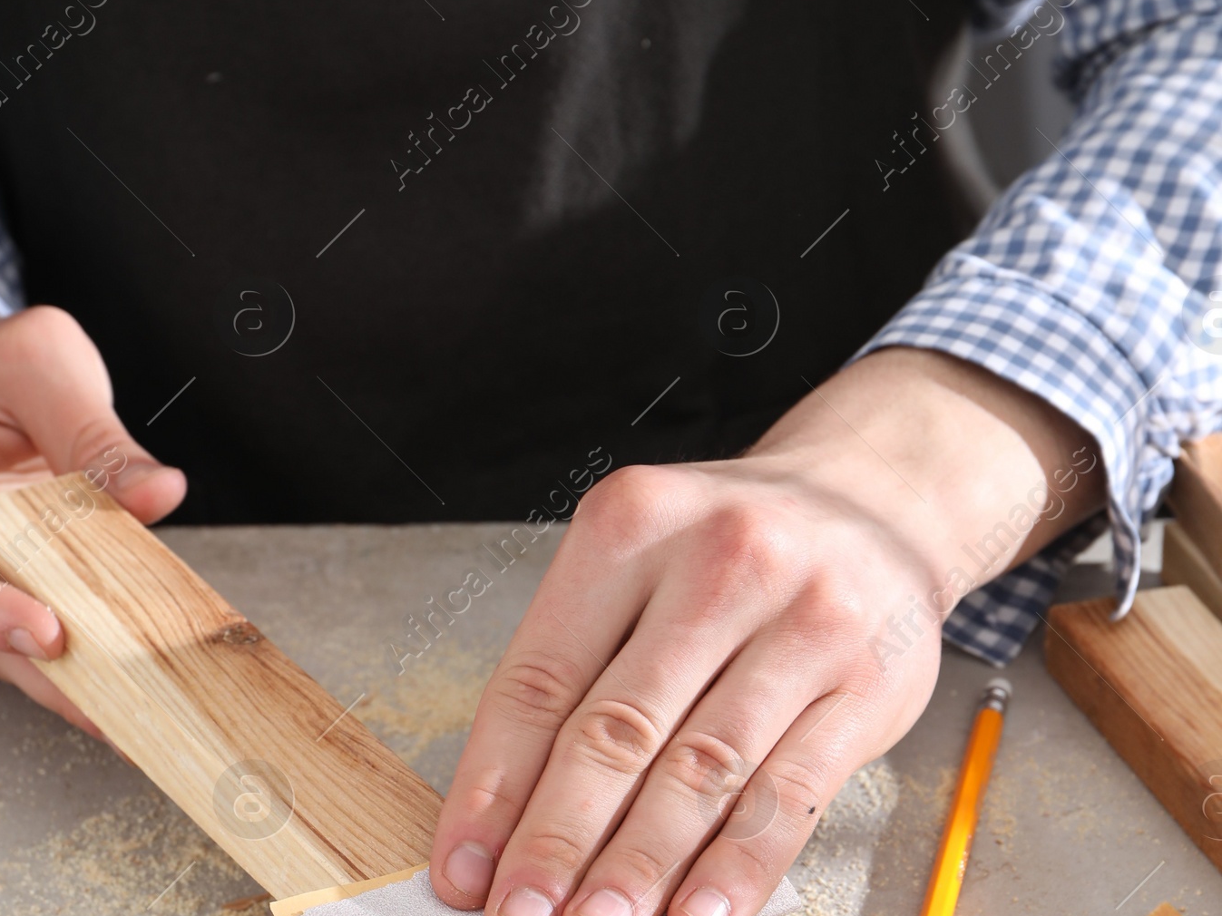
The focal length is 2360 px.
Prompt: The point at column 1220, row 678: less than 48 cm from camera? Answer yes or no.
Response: No

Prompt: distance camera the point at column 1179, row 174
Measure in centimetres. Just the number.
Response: 91.6

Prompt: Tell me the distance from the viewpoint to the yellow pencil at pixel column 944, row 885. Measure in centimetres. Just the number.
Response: 79.6

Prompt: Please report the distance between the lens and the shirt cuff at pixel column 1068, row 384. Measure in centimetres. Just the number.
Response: 88.2

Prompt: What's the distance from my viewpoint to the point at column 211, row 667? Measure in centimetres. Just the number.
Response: 84.6

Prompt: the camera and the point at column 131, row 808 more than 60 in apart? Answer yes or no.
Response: No

